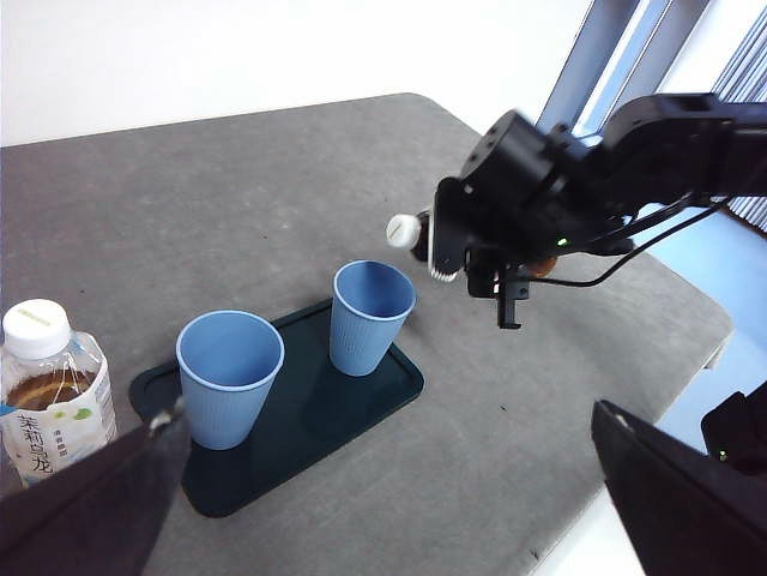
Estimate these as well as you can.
**Question:** Before grasping, the arm should get the white cap located at 36,327 into the image centre. Should the camera yaw left or right?
1) right 2) left
**Answer:** 2

**Question:** Imagine wiping the image blank with a sideways stroke beginning at the right border. Does the white cap located at 36,327 vanish ahead of the centre point?
1) yes 2) no
**Answer:** 2

